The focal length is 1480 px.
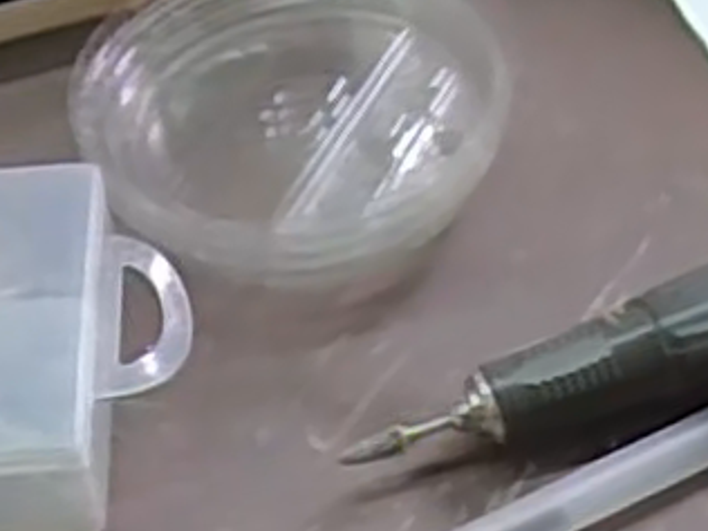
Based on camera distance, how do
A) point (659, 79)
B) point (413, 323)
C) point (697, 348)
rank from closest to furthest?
point (697, 348)
point (413, 323)
point (659, 79)

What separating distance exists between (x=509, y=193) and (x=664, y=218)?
34 millimetres

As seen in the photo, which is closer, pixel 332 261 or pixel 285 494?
pixel 285 494

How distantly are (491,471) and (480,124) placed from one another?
80 mm

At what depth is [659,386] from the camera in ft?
0.926

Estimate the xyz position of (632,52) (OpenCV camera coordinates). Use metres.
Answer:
(0.066, -0.050, 0.355)

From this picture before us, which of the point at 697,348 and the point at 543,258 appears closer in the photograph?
the point at 697,348

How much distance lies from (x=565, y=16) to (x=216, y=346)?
122 mm

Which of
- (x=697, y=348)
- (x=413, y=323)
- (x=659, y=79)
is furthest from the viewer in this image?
(x=659, y=79)

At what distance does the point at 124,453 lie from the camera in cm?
29.1

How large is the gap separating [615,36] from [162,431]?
0.147m

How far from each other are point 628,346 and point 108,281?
9.9 cm

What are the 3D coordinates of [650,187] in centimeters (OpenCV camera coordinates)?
(6.6, -1.7, 33.2)

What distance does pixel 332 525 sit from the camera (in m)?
0.280

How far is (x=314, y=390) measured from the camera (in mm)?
300

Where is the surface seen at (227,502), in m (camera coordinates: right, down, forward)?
(-0.024, 0.046, 0.284)

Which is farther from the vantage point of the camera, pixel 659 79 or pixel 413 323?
pixel 659 79

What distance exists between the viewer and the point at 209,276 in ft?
1.031

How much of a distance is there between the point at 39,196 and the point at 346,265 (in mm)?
66

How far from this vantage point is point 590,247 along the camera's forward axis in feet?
1.056

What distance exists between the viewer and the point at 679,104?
1.132 ft

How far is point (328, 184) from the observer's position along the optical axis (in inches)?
12.67

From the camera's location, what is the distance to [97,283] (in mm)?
283
